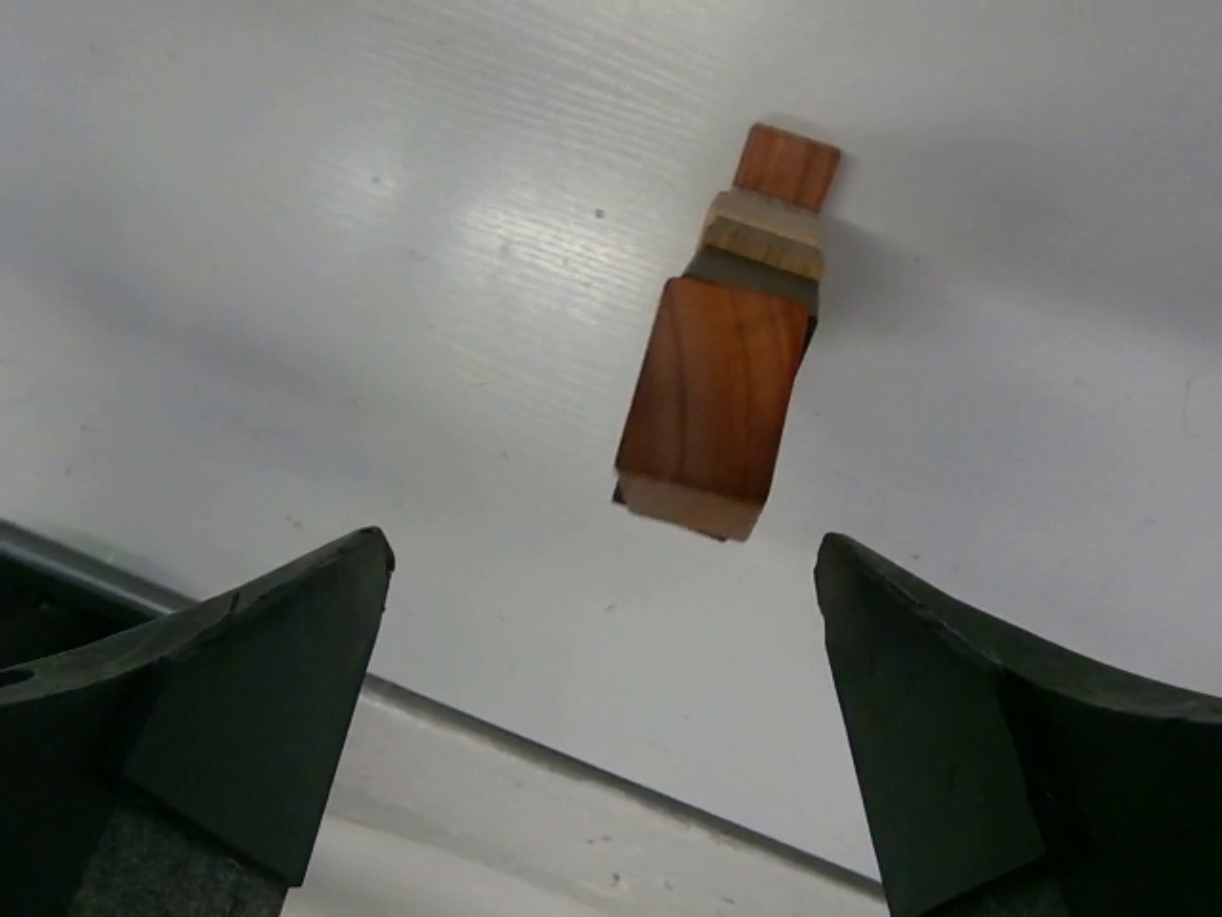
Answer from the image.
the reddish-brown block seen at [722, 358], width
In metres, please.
0.030 metres
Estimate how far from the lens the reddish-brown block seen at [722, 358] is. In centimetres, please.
15.0 centimetres
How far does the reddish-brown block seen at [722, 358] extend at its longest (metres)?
0.050 metres
